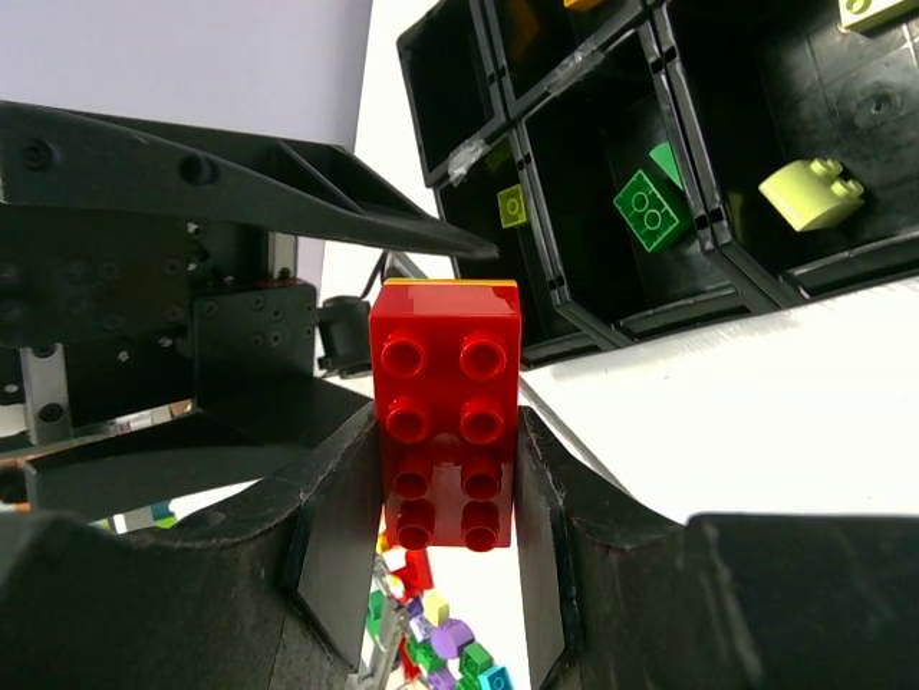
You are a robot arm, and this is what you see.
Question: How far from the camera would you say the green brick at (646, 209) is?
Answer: Roughly 38.5 centimetres

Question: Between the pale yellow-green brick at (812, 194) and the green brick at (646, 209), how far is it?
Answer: Roughly 11.6 centimetres

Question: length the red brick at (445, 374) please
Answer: Roughly 6.9 centimetres

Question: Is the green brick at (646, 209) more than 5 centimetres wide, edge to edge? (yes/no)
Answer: No

